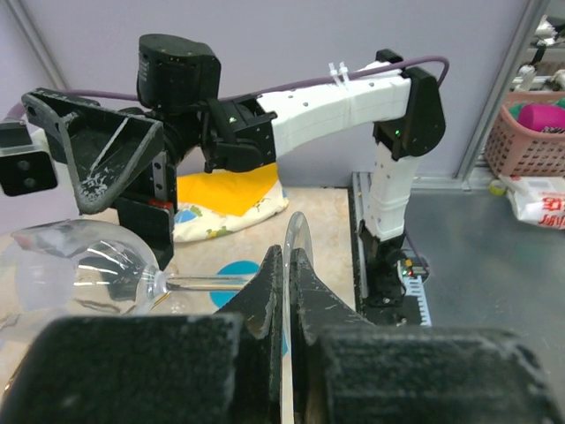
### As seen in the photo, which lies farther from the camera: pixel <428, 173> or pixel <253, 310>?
pixel <428, 173>

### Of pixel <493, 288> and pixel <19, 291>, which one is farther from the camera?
pixel <493, 288>

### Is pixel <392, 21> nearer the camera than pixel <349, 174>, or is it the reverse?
pixel <392, 21>

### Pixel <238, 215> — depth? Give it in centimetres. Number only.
85.6

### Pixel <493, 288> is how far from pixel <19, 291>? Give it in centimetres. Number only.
79.7

